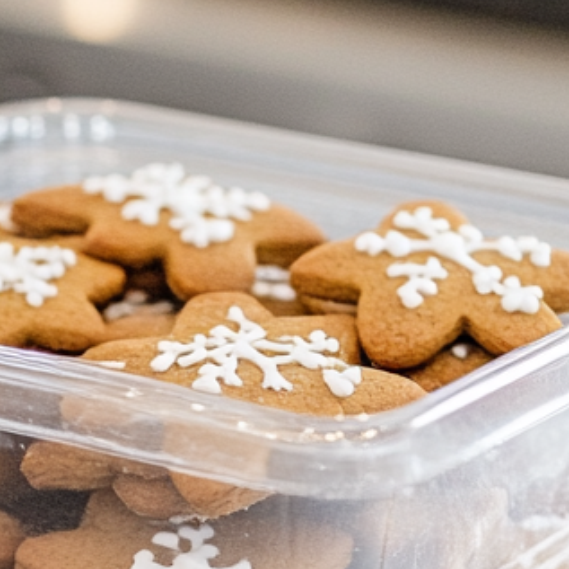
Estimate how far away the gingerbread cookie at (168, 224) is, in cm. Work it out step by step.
Edges: (13, 202), (323, 239)
Actual size ≈ 9.9 cm
Size in the image = √((323 − 13)² + (239 − 202)²) = 312 px
Focal length ≈ 2490 px
Depth = focal length × actual size ÷ size in the image = 2490 × 9.9 ÷ 312 = 79.0 cm
